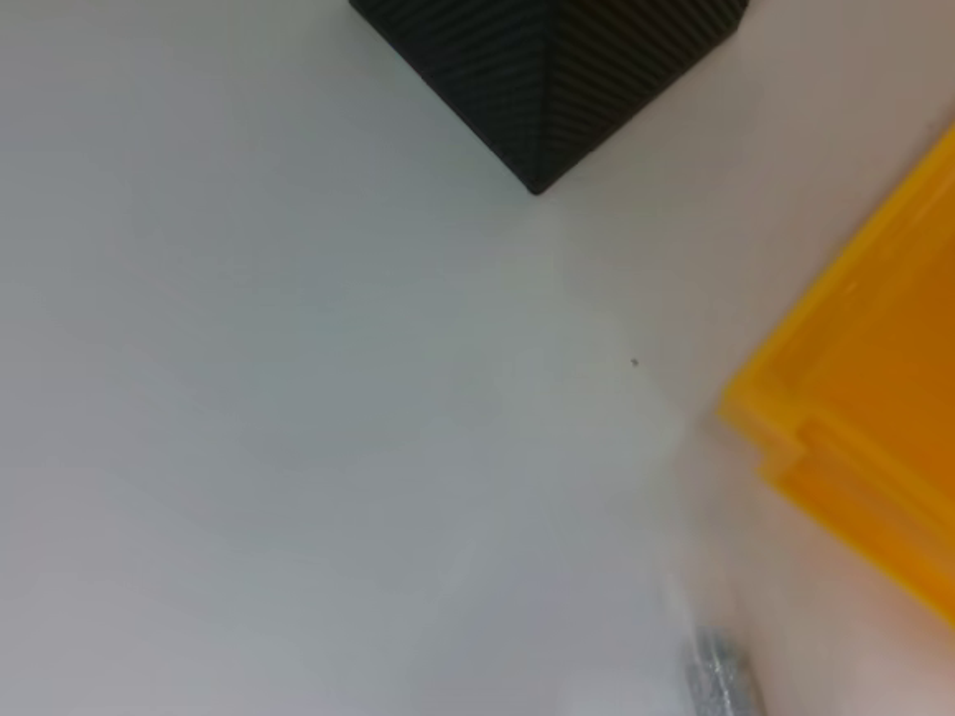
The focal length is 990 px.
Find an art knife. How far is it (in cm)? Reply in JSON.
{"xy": [725, 690], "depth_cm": 21.5}
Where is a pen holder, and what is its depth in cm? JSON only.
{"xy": [552, 23], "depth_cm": 17.1}
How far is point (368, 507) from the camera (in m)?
0.223
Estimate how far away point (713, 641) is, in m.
0.218
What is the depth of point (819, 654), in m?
0.218
